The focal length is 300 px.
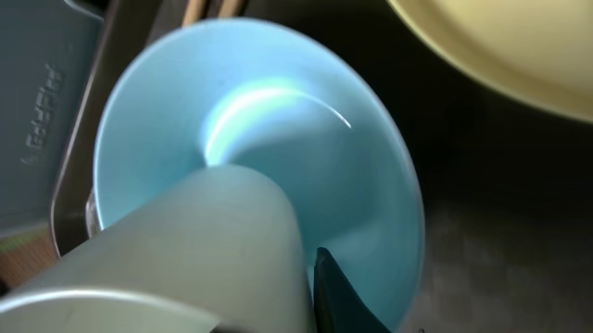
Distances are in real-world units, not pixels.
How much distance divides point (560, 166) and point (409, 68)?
0.196ft

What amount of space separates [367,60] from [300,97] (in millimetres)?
29

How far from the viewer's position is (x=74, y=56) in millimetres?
149

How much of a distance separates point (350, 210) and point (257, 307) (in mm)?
68

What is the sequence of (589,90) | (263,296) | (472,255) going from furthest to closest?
(472,255), (589,90), (263,296)

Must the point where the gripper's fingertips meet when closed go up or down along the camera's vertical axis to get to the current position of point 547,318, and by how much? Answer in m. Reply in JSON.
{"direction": "down", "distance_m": 0.021}

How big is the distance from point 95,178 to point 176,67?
0.05 meters

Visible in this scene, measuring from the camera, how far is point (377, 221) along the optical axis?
113 millimetres

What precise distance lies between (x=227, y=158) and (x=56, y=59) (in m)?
0.10

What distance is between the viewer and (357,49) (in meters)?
0.12

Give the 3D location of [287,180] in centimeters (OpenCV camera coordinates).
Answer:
(-0.3, 0.7, 13.0)

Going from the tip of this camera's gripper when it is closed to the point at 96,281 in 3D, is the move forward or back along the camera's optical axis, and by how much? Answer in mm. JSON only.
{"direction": "back", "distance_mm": 42}

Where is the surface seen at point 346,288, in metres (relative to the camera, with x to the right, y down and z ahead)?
(0.012, 0.028, 0.068)

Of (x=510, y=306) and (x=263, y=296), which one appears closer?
(x=263, y=296)

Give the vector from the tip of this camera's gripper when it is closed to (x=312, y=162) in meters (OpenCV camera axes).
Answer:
(0.008, -0.036, 0.029)

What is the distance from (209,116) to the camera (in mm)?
129

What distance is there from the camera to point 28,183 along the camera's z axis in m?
0.17

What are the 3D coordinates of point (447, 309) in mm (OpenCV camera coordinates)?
(62, 59, 121)

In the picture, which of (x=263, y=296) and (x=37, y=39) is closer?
(x=263, y=296)

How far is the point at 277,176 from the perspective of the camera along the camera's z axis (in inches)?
5.17

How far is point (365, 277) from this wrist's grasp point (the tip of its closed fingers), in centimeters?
3.5

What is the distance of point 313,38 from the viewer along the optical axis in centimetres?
12.3

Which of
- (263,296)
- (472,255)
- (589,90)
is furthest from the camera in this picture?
(472,255)

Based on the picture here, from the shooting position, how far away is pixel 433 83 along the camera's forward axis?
0.11 meters

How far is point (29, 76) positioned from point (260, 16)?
0.11 m

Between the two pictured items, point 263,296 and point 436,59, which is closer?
point 263,296

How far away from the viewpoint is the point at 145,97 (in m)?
0.11
